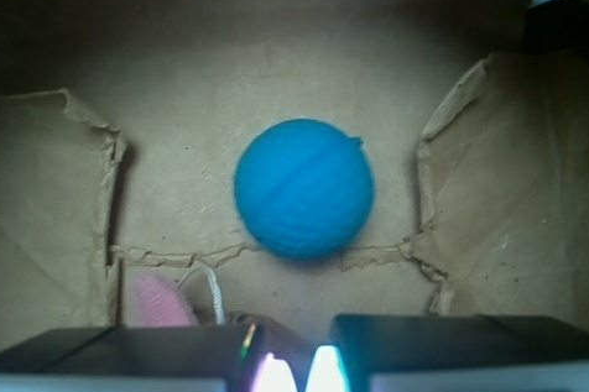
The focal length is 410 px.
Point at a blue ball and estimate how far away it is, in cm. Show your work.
Location: (305, 187)
Endpoints: (234, 188), (373, 188)
Size in pixels = 373 − 234 = 139 px
Actual size ≈ 4.0 cm
Distance from the camera = focal length × actual size ÷ size in pixels = 410 × 4.0 ÷ 139 = 11.8 cm
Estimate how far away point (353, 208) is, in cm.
11.5
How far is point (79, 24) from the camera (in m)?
0.132
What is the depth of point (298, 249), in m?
0.118
